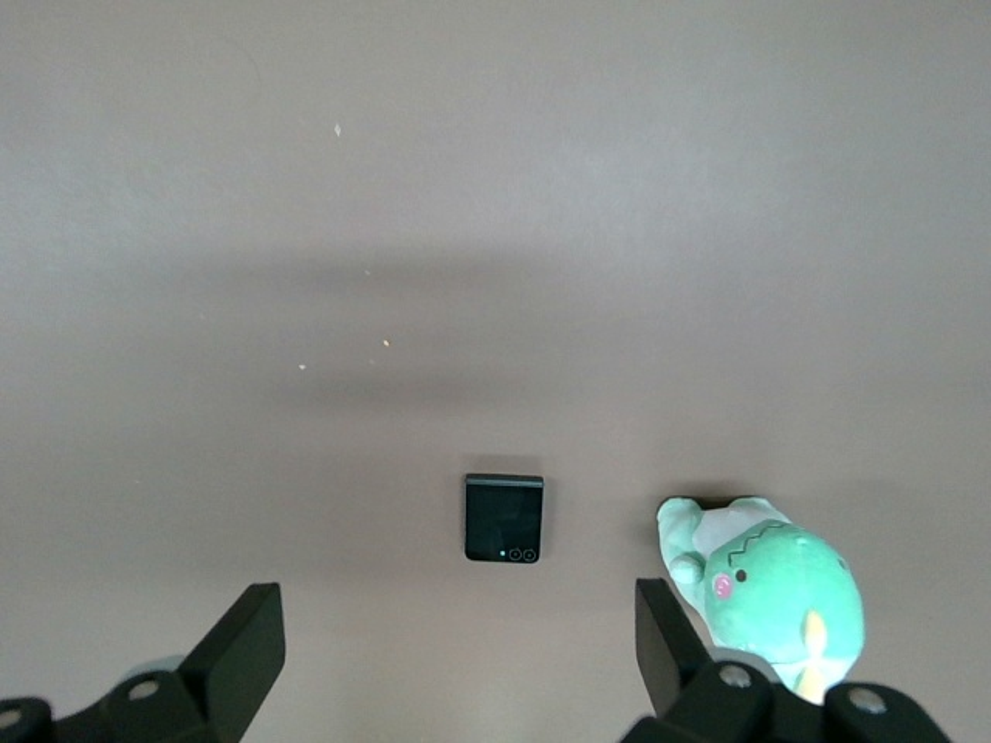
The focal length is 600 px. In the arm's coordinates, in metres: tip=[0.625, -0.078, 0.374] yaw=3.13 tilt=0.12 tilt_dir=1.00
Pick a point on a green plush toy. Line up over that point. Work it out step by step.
Green plush toy: at (776, 596)
Going straight down, the gripper lands at: (510, 349)
Offset right in the picture ~ 0.178 m
Offset up in the picture ~ -0.133 m
Picture right, in the arm's axes = (cos(yaw), sin(yaw)) = (cos(3.13), sin(3.13)) = (-1.000, 0.012)
Picture up, in the arm's axes = (-sin(yaw), cos(yaw)) = (-0.012, -1.000)
Move = offset right * picture right + offset up * picture up = 0.178 * (-1.000, 0.012) + (-0.133) * (-0.012, -1.000) = (-0.176, 0.135) m
New position = tip + move = (0.625, -0.078) + (-0.176, 0.135) = (0.449, 0.057) m
Distance to move = sqrt((-0.176)**2 + 0.135**2) = 0.222 m
Lined up before moving (within 0.02 m)? 0.222 >= 0.02, so no
